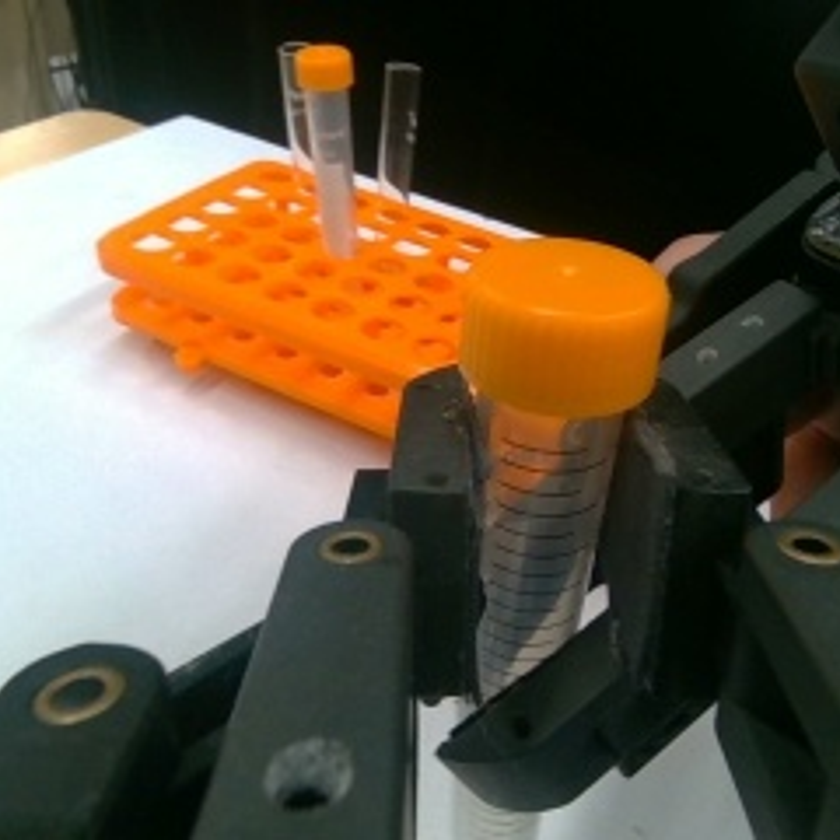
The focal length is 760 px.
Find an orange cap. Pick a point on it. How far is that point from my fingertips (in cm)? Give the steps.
Where the fingertips would meet: pixel (522, 433), depth ≈ 11.2 cm
Orange cap: pixel (565, 295), depth ≈ 8.0 cm
Ahead = object depth - fingertip depth = 8.0 - 11.2 = -3.2 cm
Right of the fingertips ≈ 0.2 cm
Down from the fingertips ≈ -1.5 cm
Distance = √(ahead² + right² + down²) = √((-3.2)² + 0.2² + (-1.5)²) = 3.5 cm
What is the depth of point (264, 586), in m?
0.255
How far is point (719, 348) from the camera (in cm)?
13.2
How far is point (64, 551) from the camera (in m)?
0.255
